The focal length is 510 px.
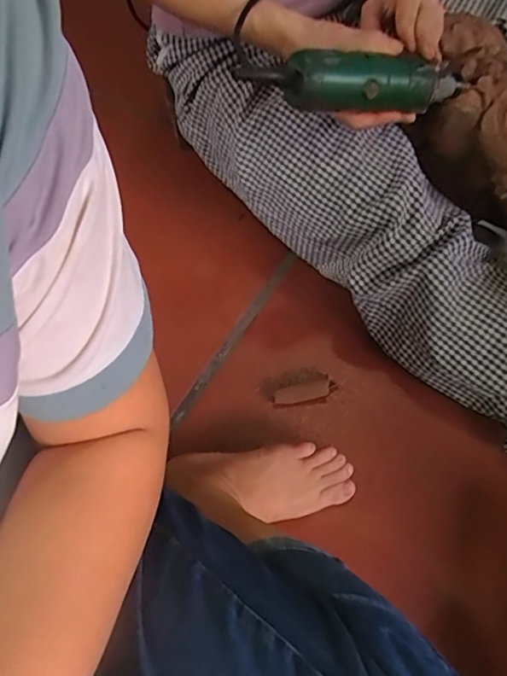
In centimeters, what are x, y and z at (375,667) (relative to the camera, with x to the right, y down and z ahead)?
(5.7, 15.4, 23.6)

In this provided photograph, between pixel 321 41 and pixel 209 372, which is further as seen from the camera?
pixel 209 372

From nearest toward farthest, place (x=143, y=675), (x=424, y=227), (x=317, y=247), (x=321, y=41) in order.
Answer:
(x=143, y=675), (x=321, y=41), (x=424, y=227), (x=317, y=247)

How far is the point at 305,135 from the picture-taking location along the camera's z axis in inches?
22.51

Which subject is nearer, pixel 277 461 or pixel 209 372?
pixel 277 461

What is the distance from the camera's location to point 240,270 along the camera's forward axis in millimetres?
706

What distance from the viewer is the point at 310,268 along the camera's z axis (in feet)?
2.279

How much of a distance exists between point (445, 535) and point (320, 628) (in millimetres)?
347

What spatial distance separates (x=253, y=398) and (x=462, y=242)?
0.970 ft

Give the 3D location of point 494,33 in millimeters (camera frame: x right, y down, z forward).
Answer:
(286, -360, 599)

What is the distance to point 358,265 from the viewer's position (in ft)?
1.856

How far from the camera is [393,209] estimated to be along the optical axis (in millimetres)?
534

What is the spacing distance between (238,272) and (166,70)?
0.272 metres

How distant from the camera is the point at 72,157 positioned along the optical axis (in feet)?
0.630

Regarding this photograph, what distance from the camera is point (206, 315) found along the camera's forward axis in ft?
2.196

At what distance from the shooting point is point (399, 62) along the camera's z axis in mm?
470

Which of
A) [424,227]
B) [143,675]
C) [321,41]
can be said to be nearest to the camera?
[143,675]

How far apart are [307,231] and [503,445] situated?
333 mm

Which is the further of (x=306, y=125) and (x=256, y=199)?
(x=256, y=199)

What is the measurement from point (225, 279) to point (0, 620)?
0.534 meters

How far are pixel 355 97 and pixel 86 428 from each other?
381mm

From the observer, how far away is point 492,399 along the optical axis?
55.6cm

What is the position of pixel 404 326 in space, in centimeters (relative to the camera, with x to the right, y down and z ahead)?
(17.2, -1.3, 57.6)
